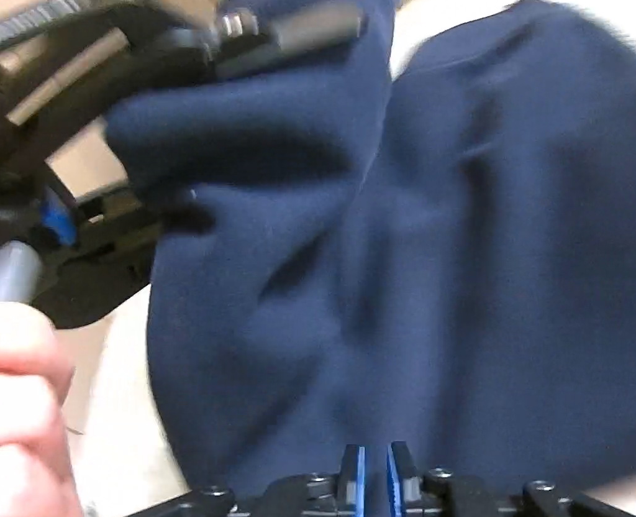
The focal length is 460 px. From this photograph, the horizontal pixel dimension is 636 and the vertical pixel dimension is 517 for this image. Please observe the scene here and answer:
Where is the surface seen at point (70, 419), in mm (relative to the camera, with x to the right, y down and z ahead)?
(-780, 451, 1205)

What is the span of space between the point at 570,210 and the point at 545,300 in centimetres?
4.3

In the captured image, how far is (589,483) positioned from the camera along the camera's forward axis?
11.6cm

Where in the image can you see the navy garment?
(490, 232)

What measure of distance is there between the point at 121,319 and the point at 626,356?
702 millimetres

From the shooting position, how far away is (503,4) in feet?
1.21

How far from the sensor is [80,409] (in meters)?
1.25

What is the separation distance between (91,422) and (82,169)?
143.4cm

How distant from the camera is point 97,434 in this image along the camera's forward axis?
52.8cm

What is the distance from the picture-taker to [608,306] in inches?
5.79

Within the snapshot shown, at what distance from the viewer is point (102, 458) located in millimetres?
477

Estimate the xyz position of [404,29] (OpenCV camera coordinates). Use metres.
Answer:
(0.093, -0.278, 0.494)

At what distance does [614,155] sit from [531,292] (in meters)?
0.07

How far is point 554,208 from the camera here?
18.9cm

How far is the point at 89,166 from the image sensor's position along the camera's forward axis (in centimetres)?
173.2
